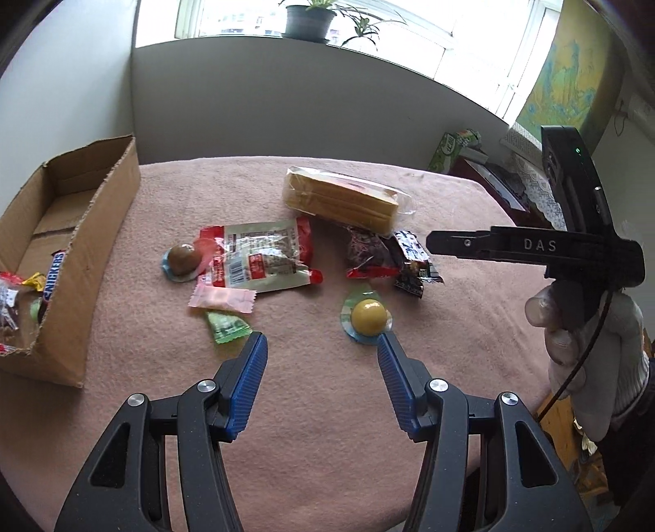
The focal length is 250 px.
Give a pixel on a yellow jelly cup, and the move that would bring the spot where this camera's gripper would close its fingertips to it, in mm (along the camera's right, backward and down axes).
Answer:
(369,316), offset (34, -47, -3)

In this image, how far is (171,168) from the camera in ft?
0.874

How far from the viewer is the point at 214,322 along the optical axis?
15.7 cm

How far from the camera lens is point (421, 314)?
0.209 metres

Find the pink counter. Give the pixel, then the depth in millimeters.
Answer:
[328, 409], 143 millimeters

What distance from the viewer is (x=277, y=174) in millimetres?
299

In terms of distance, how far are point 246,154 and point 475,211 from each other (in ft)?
2.239

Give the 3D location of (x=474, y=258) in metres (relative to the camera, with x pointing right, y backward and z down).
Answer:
(0.111, -0.161, -0.011)

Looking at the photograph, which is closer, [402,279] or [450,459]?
[450,459]

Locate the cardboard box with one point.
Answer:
(82, 295)

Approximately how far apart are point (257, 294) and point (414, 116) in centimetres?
90.1

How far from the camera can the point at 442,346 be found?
0.629ft

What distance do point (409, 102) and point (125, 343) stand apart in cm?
96.9

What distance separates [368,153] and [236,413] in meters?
0.939

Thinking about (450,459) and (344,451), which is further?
(344,451)

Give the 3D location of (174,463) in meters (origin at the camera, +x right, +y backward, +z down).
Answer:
(-0.087, -0.096, 0.112)

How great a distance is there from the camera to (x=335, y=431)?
0.443ft

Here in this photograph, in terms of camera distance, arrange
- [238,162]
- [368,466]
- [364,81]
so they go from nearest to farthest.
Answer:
[368,466]
[238,162]
[364,81]

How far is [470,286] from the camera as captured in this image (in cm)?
24.8

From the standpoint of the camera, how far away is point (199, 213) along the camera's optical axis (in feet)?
0.747
